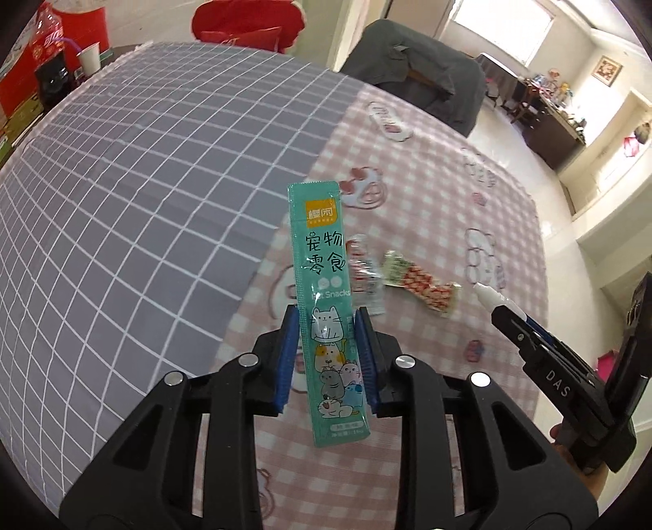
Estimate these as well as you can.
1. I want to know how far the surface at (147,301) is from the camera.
156 mm
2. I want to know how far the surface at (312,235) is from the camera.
142 mm
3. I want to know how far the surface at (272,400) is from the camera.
65 mm
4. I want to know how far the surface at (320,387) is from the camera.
117 mm
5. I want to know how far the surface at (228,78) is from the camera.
311 mm
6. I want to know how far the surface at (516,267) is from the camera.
254 mm
